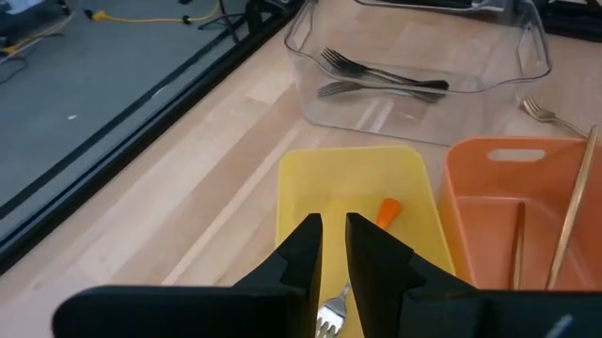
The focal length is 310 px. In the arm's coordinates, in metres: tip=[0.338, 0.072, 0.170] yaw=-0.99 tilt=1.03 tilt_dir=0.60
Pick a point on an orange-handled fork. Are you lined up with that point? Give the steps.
Orange-handled fork: pixel (331, 311)
Where the gripper would land if lowered vertically: (326, 327)
Gap right in the image ≈ 0.005 m
Gap up in the image ≈ 0.011 m
Image right, in the arm's axes = (cos(yaw), sin(yaw)) = (cos(-0.99), sin(-0.99)) = (0.549, -0.836)
Image up, in the arm's axes = (-sin(yaw), cos(yaw)) = (0.836, 0.549)
Move = gap right · image right + gap up · image up = 0.005 · (0.549, -0.836) + 0.011 · (0.836, 0.549) = (0.012, 0.002) m
New position = tip + move = (0.338, 0.072) + (0.012, 0.002) = (0.350, 0.074) m
Length of the move = √(0.012² + 0.002²) = 0.012 m
Lined up (within 0.02 m)? 0.012 < 0.02, so yes
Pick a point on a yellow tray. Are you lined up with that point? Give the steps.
Yellow tray: pixel (310, 188)
Where the gripper would land if lowered vertically: (326, 327)
Gap right in the image ≈ -0.009 m
Gap up in the image ≈ 0.130 m
Image right, in the arm's axes = (cos(yaw), sin(yaw)) = (cos(-0.99), sin(-0.99)) = (0.549, -0.836)
Image up, in the arm's axes = (-sin(yaw), cos(yaw)) = (0.836, 0.549)
Move = gap right · image right + gap up · image up = -0.009 · (0.549, -0.836) + 0.130 · (0.836, 0.549) = (0.104, 0.079) m
New position = tip + move = (0.338, 0.072) + (0.104, 0.079) = (0.442, 0.151) m
Length of the move = √(0.104² + 0.079²) = 0.131 m
Lined up (within 0.02 m)? 0.131 ≥ 0.02, so no
